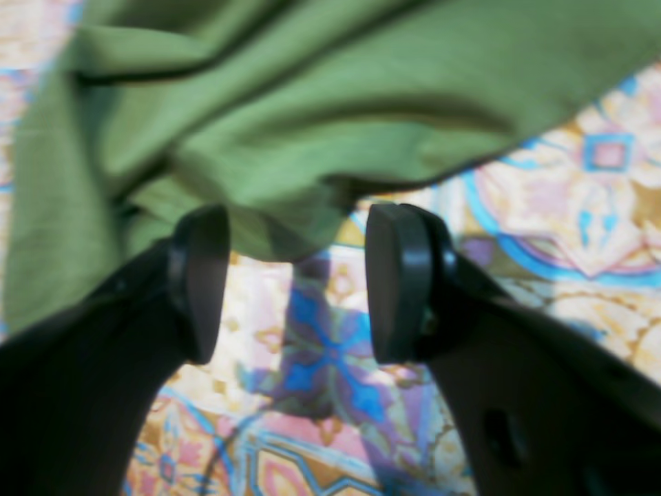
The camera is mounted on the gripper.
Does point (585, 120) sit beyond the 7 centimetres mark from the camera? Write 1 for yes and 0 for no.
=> 1
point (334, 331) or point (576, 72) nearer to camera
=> point (576, 72)
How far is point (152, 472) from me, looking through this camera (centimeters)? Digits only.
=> 22.0
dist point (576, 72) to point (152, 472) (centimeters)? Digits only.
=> 29.1
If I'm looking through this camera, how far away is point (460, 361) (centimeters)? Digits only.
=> 8.5
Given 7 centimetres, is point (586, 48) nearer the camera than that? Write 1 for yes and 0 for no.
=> 0
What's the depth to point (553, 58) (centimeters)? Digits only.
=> 13.7
